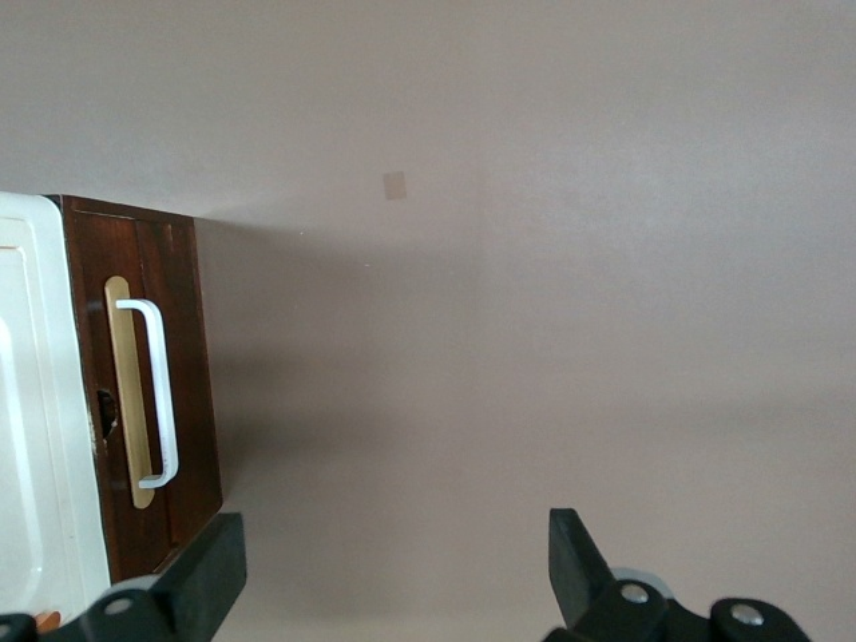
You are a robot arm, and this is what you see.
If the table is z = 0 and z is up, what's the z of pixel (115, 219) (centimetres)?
13.4 centimetres
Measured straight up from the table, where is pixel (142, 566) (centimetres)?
16.7 centimetres
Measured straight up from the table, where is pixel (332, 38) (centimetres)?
0.0 centimetres
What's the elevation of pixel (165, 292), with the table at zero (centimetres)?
7.1 centimetres
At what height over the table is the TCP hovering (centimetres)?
43.5 centimetres
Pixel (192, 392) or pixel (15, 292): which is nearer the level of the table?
pixel (192, 392)
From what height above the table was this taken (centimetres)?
58.9 centimetres
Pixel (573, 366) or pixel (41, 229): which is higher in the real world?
pixel (41, 229)
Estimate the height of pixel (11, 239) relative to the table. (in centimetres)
24.4 centimetres
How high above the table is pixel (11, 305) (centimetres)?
25.5 centimetres
